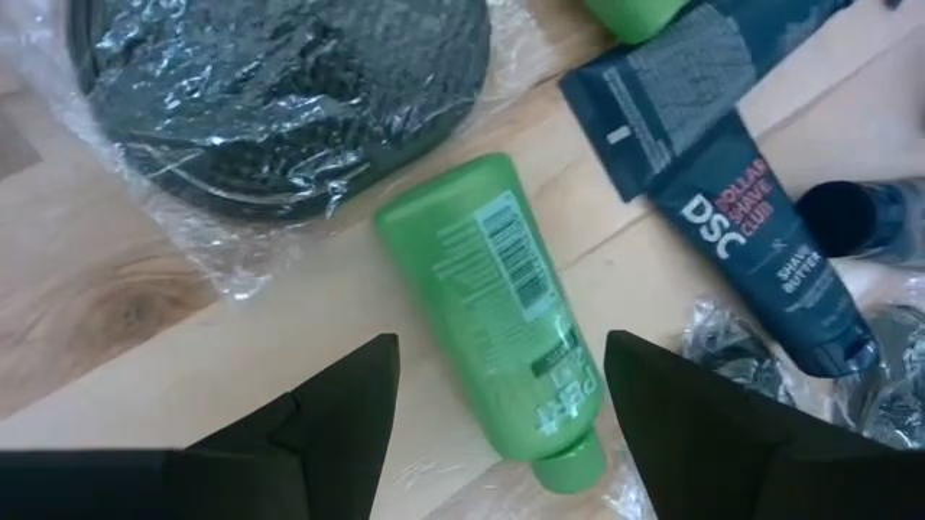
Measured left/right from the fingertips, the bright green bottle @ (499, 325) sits 0.2 cm to the left.
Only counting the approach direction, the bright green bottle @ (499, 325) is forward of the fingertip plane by 0.6 cm.
